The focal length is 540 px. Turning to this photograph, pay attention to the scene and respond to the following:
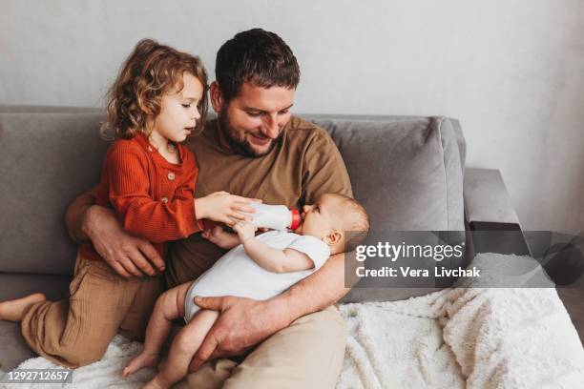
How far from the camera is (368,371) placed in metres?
1.37

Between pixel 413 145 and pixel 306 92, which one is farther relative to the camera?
pixel 306 92

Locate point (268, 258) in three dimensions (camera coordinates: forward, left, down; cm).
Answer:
(132, 6, 16)

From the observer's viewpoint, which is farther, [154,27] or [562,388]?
[154,27]

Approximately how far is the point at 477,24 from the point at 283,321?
1297mm

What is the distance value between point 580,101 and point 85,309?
1.86 meters

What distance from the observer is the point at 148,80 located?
4.62 ft

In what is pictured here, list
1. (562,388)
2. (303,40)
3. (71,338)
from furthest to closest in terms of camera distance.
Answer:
1. (303,40)
2. (71,338)
3. (562,388)

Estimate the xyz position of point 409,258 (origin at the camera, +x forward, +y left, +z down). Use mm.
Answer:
(1637, -360, 197)

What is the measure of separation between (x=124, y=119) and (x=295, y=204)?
0.52 metres

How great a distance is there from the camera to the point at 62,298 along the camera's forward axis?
1.72 metres

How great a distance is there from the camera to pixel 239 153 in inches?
61.6

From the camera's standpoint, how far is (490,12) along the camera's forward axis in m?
1.90

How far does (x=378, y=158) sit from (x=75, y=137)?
98 centimetres

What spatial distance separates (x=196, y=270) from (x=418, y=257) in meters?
0.67

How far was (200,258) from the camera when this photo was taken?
154cm

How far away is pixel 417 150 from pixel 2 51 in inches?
67.0

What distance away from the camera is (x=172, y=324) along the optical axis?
1.47 metres

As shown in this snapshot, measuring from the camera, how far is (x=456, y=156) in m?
1.69

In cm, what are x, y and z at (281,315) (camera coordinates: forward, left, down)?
(133, 2, 30)

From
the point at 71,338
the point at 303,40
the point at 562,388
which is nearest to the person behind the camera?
the point at 562,388

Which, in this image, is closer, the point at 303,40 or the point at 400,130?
the point at 400,130

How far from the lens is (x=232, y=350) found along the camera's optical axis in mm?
1318
